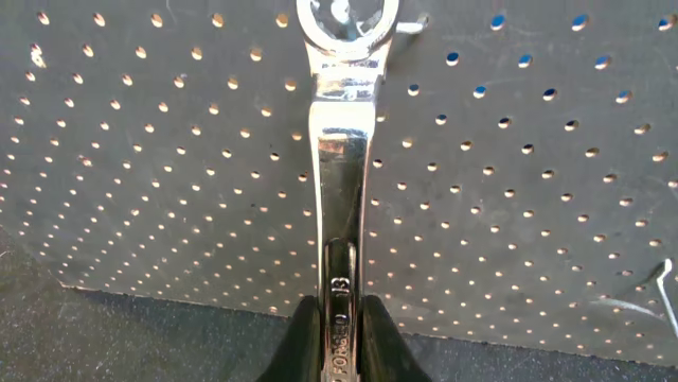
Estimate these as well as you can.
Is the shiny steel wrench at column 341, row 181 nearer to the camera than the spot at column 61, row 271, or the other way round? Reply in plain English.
Closer: the shiny steel wrench at column 341, row 181

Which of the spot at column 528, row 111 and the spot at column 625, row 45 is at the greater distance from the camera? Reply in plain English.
The spot at column 528, row 111, I'd say.

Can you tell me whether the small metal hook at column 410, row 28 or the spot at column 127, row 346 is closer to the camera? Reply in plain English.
Looks like the small metal hook at column 410, row 28.

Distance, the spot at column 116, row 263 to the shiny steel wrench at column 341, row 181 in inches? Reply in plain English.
approx 10.6 inches

